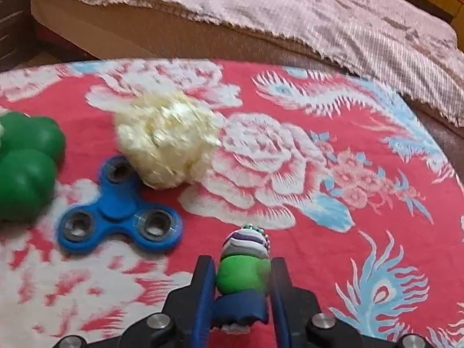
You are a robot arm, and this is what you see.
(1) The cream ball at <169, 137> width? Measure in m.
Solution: 0.056 m
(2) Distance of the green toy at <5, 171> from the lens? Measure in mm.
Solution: 130 mm
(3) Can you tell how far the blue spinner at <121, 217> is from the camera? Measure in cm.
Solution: 15.0 cm
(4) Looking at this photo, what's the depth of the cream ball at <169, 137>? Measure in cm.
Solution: 14.8 cm
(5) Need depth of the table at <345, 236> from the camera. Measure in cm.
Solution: 18.6 cm
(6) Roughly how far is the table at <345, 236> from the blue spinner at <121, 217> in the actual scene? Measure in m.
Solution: 0.138 m
